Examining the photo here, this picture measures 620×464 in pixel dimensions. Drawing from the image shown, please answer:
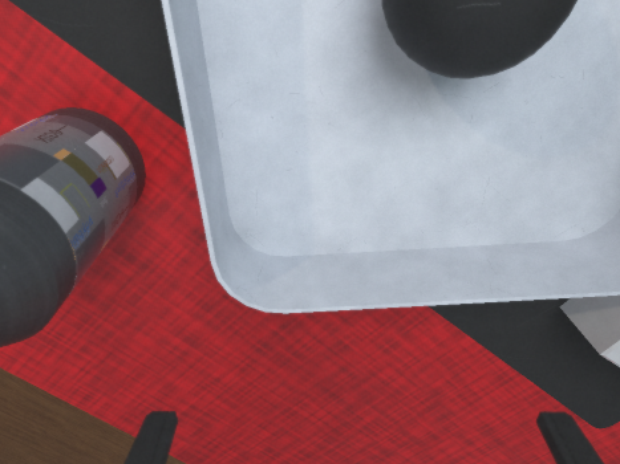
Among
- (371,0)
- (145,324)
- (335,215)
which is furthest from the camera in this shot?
(145,324)

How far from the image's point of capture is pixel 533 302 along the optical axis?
0.901 ft

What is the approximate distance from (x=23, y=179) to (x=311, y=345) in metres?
0.20

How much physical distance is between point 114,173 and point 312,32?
10.6cm

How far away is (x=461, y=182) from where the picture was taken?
0.754 ft

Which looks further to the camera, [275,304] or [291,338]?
[291,338]

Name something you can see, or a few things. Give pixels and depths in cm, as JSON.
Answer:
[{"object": "bin", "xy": [404, 153], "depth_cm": 22.1}, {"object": "bottle", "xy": [37, 220], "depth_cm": 13.5}]

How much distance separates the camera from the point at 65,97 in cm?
20.5

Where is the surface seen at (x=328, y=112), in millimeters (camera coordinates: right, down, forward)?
(9, -57, 210)

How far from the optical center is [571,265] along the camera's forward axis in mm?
228

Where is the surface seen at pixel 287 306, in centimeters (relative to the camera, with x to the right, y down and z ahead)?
(-1.1, 3.6, 20.8)

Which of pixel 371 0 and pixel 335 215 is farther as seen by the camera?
pixel 335 215

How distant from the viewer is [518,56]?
0.488ft

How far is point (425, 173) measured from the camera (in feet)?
0.74

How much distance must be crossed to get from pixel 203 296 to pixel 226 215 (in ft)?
0.21

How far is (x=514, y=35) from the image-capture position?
5.44 inches

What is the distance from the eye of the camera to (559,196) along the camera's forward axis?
236 mm

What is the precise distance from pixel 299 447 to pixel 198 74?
0.28 meters
